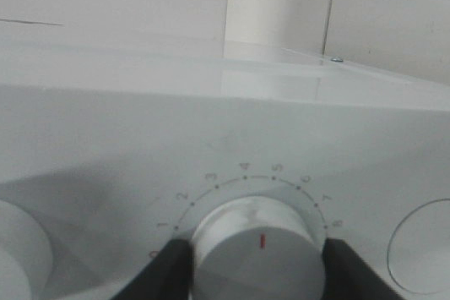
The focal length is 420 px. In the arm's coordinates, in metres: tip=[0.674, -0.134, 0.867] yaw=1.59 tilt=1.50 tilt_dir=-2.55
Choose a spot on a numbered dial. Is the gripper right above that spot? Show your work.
Numbered dial: pixel (256, 274)
Where the gripper would land: (254, 271)
Gap right in the image ≈ 0.011 m
Gap up in the image ≈ -0.005 m
Image right, in the arm's axes = (cos(yaw), sin(yaw)) = (cos(1.59), sin(1.59)) = (-0.019, 1.000)
Image up, in the arm's axes = (-sin(yaw), cos(yaw)) = (-1.000, -0.019)
Move = gap right × image right + gap up × image up = 0.011 × (-0.019, 1.000) + (-0.005) × (-1.000, -0.019) = (0.005, 0.011) m
New position = tip + move = (0.674, -0.134) + (0.005, 0.011) = (0.679, -0.123) m
Length of the move = √(0.005² + 0.011²) = 0.012 m
Lined up (within 0.02 m)? 0.012 < 0.02, so yes
